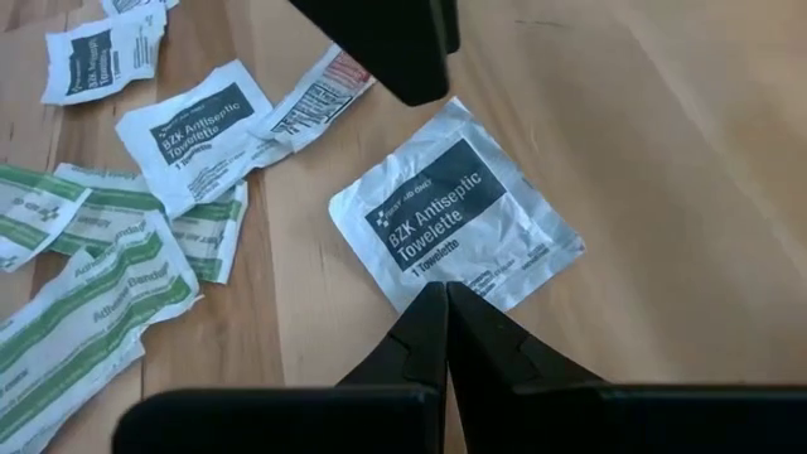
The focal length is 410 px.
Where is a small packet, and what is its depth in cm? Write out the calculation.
Position in the image: (102, 54)
Edges: (49, 73), (159, 41)
Span in the image = sqrt((159 - 49)**2 + (73 - 41)**2) = 115 px
Real span ~ 4.3 cm
Depth = focal length * real span / span in the image = 410 * 4.3 / 115 = 15.3 cm
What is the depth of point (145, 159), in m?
0.12
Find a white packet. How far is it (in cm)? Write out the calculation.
Position in the image: (444, 218)
Edges: (391, 155), (514, 305)
Span in the image = sqrt((514 - 391)**2 + (305 - 155)**2) = 194 px
Real span ~ 4.8 cm
Depth = focal length * real span / span in the image = 410 * 4.8 / 194 = 10.1 cm
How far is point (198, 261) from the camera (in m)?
0.11
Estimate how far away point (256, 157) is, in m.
0.12
